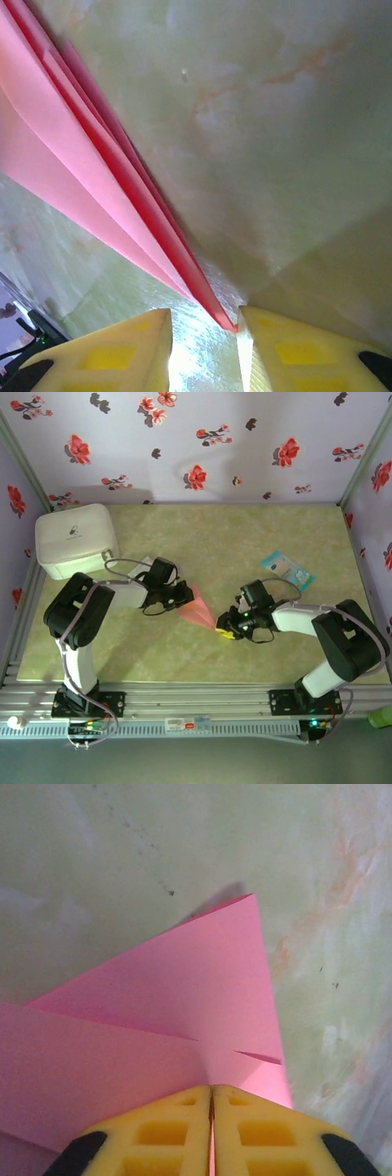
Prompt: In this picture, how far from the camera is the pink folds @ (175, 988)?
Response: About 0.078m from the camera.

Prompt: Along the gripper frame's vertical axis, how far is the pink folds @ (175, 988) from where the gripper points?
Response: Jog 0.033m up.

